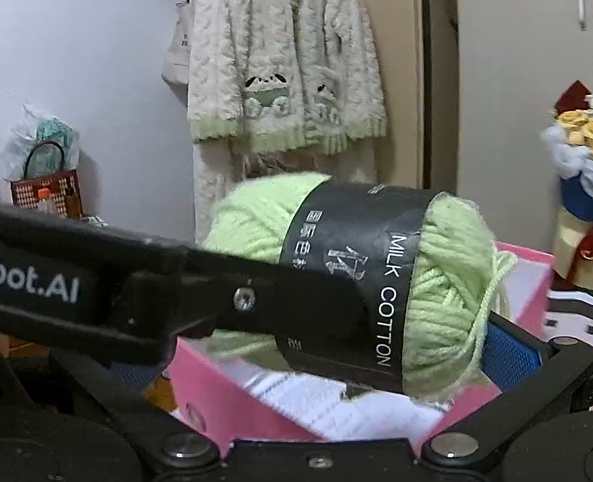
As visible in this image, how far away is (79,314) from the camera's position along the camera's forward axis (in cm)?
6.3

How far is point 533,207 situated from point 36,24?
158.3 centimetres

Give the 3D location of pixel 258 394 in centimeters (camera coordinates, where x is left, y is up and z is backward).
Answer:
(2.4, -9.3, -26.4)

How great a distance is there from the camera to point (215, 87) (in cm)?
99.5

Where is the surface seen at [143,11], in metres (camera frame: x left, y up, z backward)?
(0.560, 0.809, -1.405)

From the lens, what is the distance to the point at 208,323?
0.297ft

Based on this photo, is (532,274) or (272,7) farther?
(272,7)

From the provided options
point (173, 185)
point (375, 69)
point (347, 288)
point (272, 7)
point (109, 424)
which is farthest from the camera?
point (173, 185)

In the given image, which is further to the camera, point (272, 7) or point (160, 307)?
point (272, 7)

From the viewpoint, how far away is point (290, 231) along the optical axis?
0.13 meters

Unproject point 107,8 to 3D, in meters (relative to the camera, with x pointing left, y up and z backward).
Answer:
(0.668, 0.789, -1.322)

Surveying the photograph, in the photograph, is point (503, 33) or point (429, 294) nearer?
point (429, 294)

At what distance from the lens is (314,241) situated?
121mm

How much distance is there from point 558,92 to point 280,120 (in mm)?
676

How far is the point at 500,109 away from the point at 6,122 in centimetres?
146.7

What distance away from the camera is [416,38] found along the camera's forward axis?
46.24 inches

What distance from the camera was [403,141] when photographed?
4.311ft

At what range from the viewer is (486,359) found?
0.371ft

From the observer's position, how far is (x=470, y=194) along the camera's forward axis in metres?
1.10

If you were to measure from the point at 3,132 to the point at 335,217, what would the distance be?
1512 mm

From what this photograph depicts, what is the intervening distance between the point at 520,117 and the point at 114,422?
1095 millimetres

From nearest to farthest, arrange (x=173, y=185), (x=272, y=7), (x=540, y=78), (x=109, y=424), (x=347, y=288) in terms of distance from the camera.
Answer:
(x=109, y=424)
(x=347, y=288)
(x=540, y=78)
(x=272, y=7)
(x=173, y=185)

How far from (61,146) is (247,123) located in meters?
0.66
